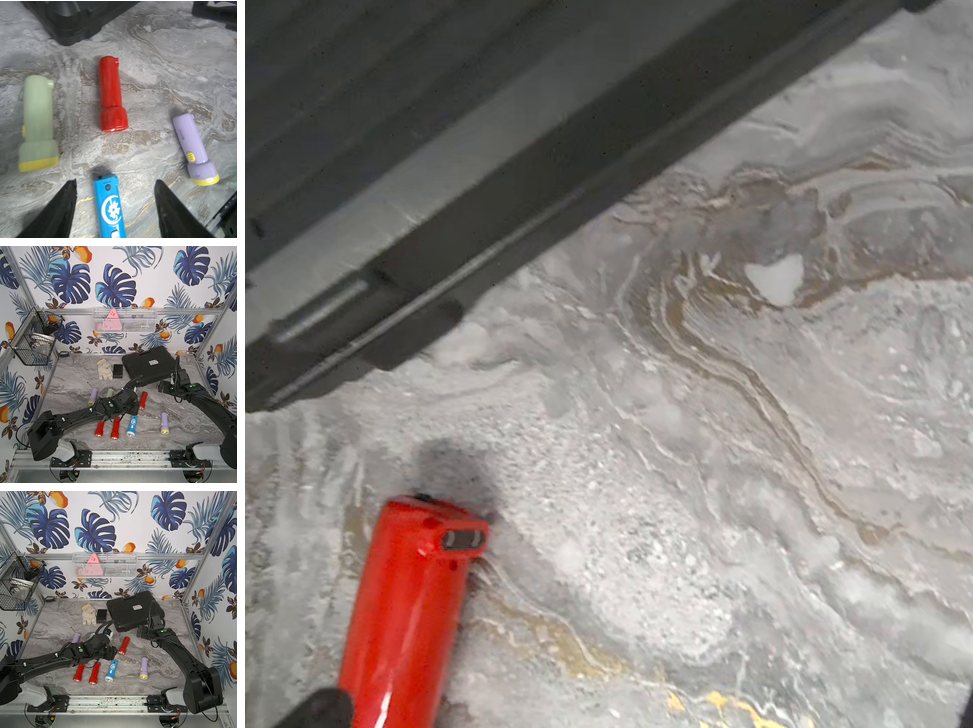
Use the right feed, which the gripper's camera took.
- What's the depth to the red flashlight at x=401, y=675? Report lengths in inches.
- 8.6 in.
- Range to point x=415, y=249? Report lengths in inches.
- 8.0 in.
- How far into the scene is point x=274, y=370, counting from the camera? Report lengths in inches.
- 8.7 in.
